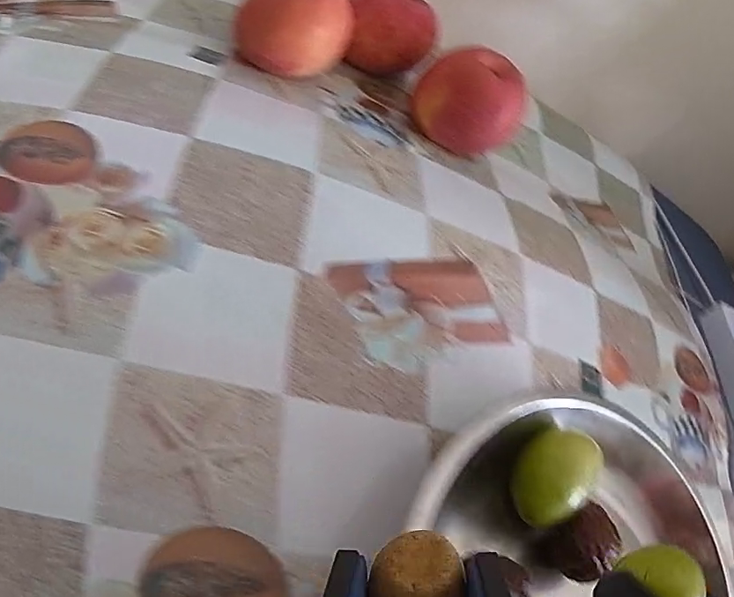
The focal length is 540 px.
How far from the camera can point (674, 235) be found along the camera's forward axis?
19.64 inches

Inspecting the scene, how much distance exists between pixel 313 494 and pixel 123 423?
0.07 meters

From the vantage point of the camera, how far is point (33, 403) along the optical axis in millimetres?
157

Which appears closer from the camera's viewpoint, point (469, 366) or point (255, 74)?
point (469, 366)

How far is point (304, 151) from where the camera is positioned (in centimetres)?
27.9

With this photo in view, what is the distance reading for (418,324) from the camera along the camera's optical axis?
0.830 feet

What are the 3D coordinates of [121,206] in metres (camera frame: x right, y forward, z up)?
(-0.104, 0.214, 0.044)

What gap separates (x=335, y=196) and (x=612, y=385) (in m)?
0.20

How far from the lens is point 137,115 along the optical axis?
244mm

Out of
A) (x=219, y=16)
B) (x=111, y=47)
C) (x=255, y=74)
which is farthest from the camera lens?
(x=219, y=16)

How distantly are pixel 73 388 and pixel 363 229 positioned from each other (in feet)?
0.51

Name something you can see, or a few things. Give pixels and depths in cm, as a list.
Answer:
- metal bowl (428,509): 16.7 cm
- small round brown fruit (417,584): 10.4 cm

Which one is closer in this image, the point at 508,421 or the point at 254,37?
the point at 508,421

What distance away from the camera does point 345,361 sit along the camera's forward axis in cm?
22.5

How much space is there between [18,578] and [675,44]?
0.60 metres

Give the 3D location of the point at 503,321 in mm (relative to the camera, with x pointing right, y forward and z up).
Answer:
(72, 280, -11)

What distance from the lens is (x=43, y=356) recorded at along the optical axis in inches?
6.60

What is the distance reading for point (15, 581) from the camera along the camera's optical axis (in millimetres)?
123
